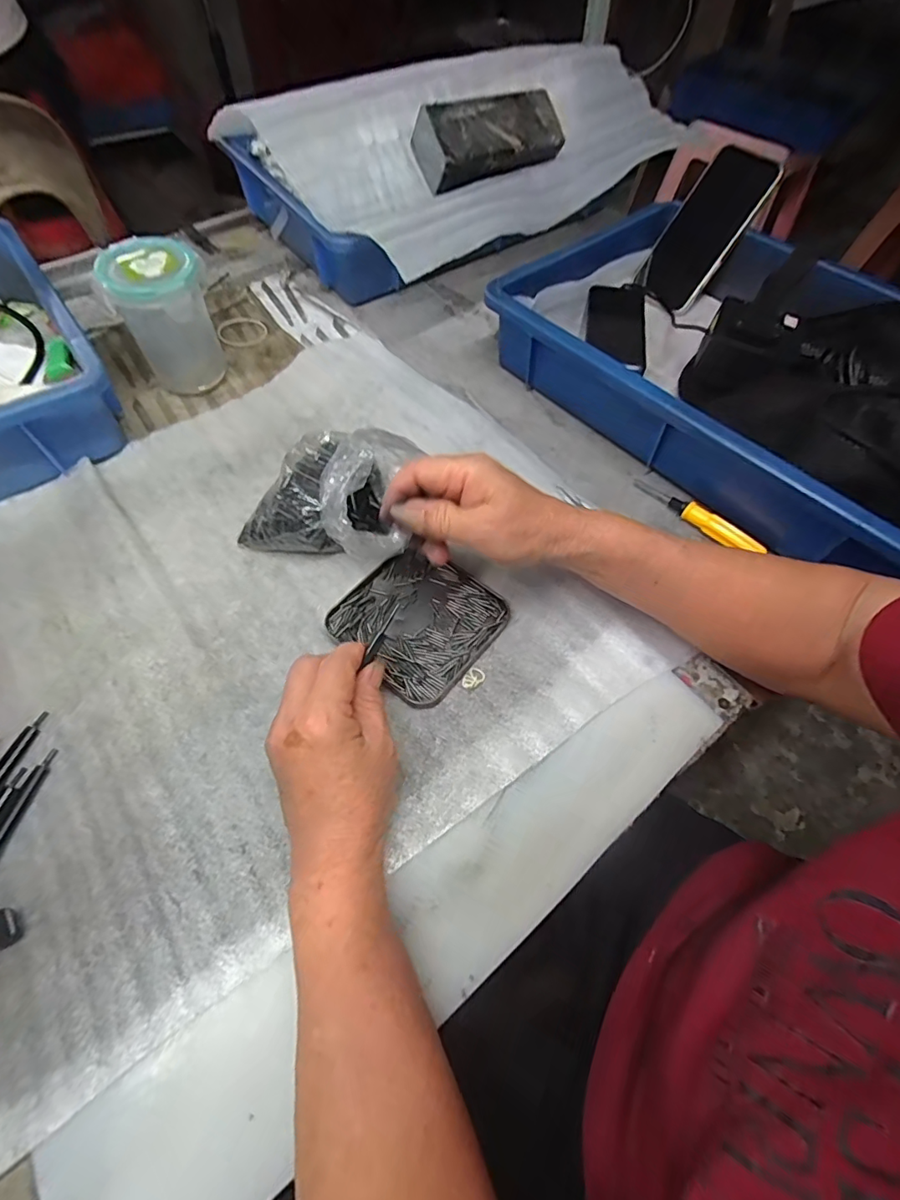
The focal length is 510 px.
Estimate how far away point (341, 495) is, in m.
0.34
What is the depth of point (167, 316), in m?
0.42
